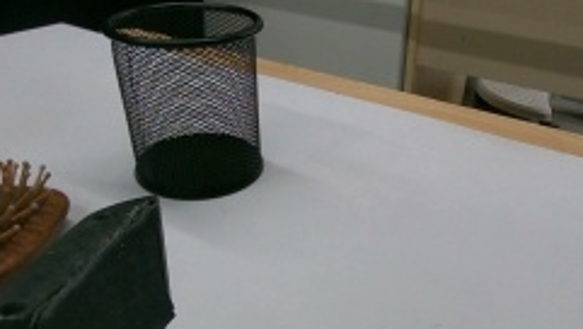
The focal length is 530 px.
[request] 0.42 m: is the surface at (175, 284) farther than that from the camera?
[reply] no
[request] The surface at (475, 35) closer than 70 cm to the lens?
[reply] no
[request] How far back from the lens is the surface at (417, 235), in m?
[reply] Roughly 0.292 m.
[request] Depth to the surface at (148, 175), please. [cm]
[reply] I'd say 33.2 cm.
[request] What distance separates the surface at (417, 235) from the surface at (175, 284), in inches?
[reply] It comes to 5.2 in.
